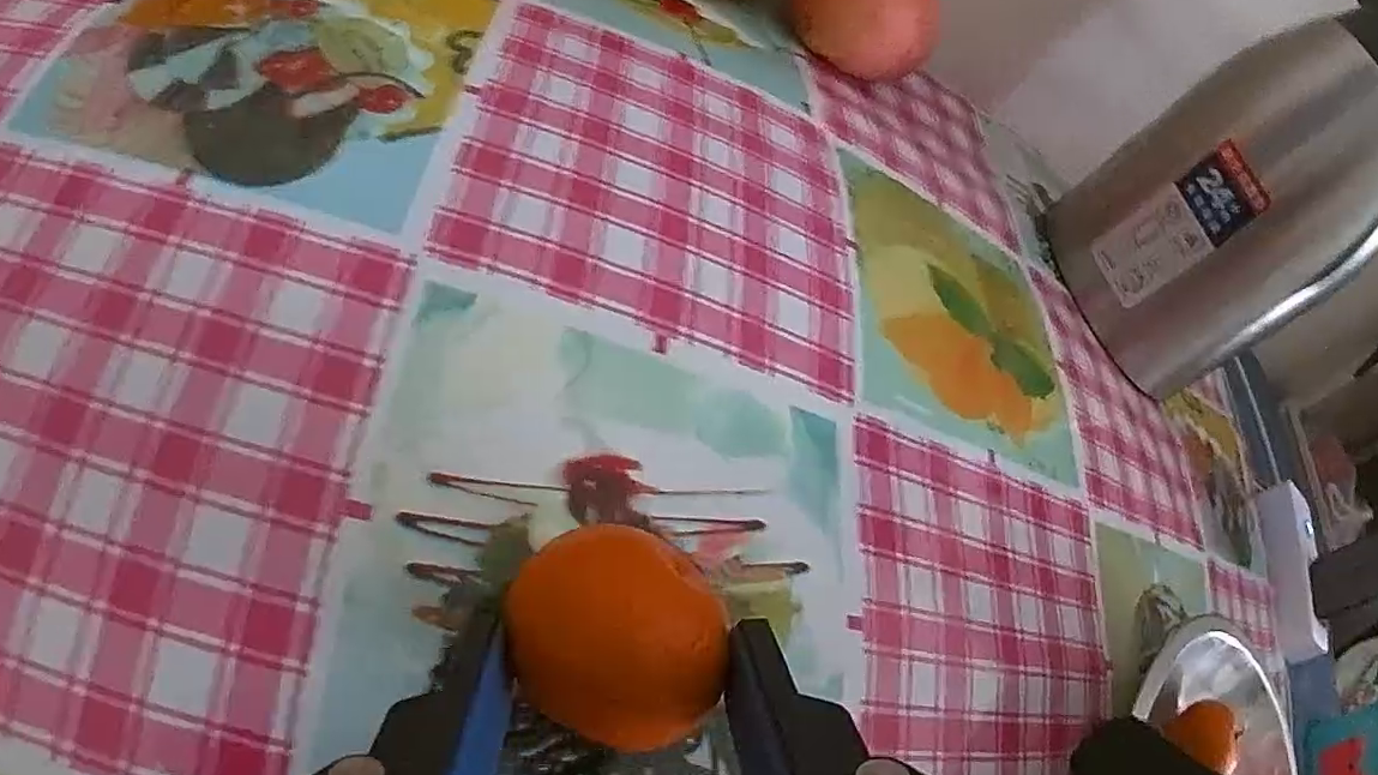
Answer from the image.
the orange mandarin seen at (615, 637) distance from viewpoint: 10.9 cm
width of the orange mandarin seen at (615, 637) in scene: 3.9 cm
